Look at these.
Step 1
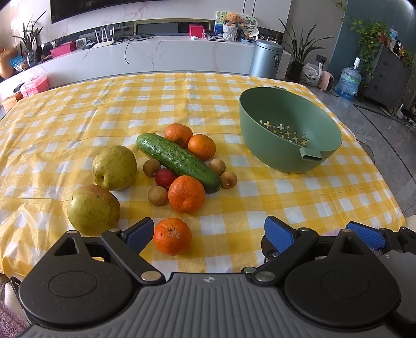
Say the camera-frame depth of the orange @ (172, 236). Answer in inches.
The camera is 7.5 inches from the orange @ (172, 236).
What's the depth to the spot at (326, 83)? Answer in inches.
66.8 inches or so.
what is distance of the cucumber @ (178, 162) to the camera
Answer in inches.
Roughly 10.2 inches.
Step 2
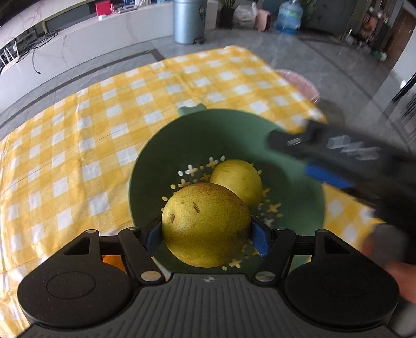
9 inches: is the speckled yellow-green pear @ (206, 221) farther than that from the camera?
No.
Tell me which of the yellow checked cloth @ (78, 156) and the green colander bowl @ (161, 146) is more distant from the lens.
It's the yellow checked cloth.
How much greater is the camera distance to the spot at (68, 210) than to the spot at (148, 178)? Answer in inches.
Something like 1.1 inches.
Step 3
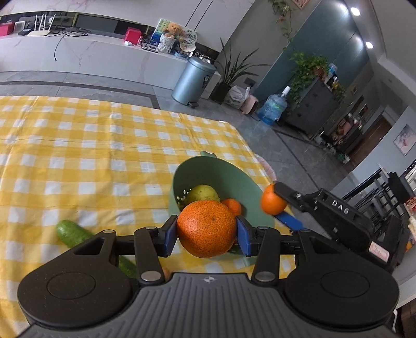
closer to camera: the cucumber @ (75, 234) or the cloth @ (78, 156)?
The cucumber is the nearer one.
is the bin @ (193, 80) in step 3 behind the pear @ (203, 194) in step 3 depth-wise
Yes.
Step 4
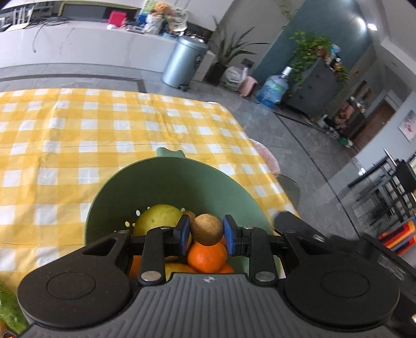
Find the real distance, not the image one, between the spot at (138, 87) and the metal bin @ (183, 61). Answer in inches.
14.9 inches
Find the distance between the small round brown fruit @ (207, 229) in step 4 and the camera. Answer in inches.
5.1 inches from the camera.
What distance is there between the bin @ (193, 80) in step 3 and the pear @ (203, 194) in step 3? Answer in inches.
The distance is about 54.0 inches.
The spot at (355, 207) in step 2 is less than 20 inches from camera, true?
Yes.
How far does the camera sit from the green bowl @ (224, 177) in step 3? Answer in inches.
The depth is 15.2 inches.
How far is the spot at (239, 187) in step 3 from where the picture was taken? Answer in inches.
It's 15.4 inches away.
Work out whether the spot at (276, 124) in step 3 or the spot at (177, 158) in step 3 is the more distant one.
I think the spot at (276, 124) in step 3.
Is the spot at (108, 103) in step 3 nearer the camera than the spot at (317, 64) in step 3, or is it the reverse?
It looks like the spot at (108, 103) in step 3 is nearer.
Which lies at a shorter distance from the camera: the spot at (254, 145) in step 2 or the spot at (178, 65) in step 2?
The spot at (254, 145) in step 2 is closer to the camera.
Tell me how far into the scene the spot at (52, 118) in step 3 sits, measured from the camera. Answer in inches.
Roughly 12.2 inches from the viewpoint.
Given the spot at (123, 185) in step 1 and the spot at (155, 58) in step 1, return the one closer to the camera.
It looks like the spot at (123, 185) in step 1 is nearer.
